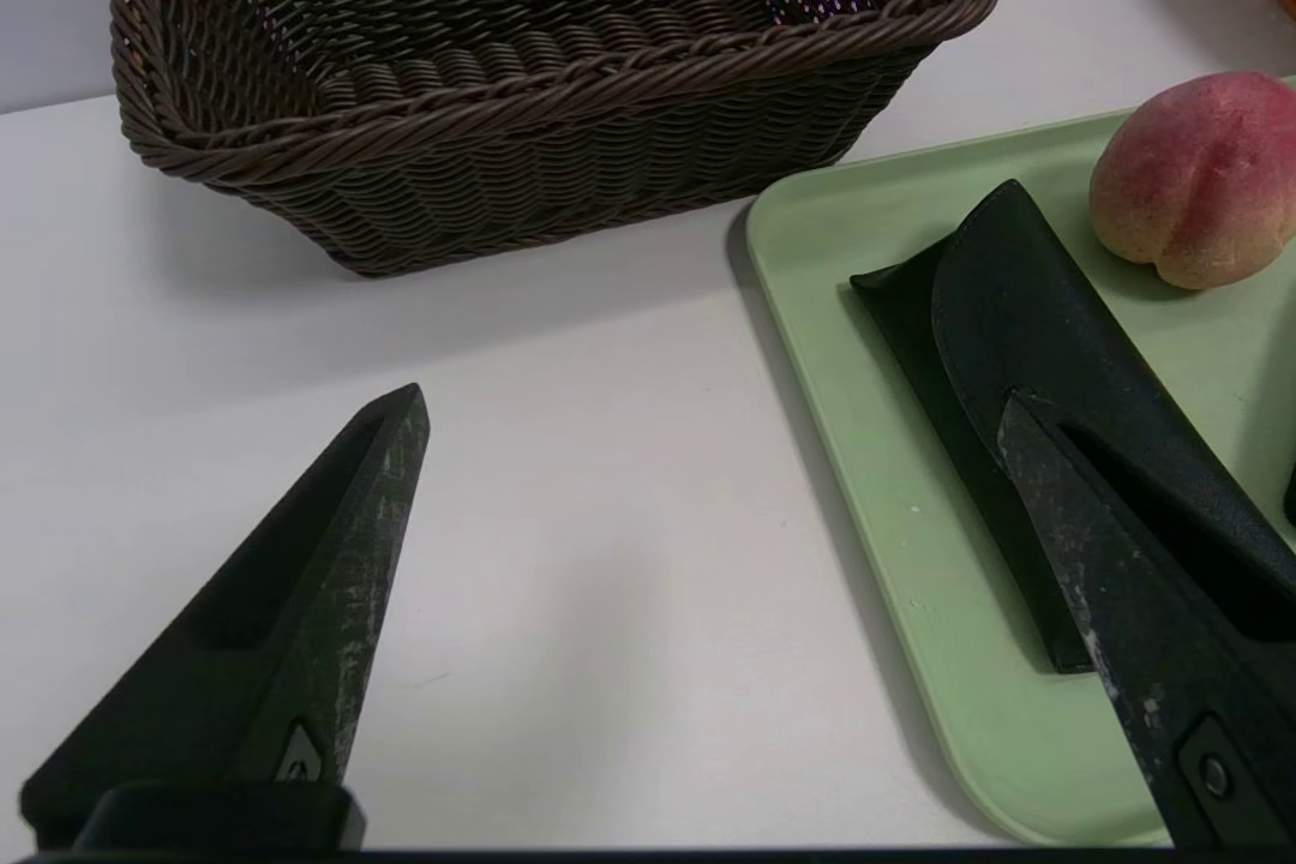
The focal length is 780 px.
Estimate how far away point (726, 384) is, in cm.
30.1
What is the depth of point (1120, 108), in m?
0.369
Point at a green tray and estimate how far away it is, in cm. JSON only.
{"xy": [1231, 340], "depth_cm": 29.8}
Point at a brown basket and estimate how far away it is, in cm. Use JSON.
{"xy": [453, 130], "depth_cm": 23.5}
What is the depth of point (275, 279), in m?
0.336
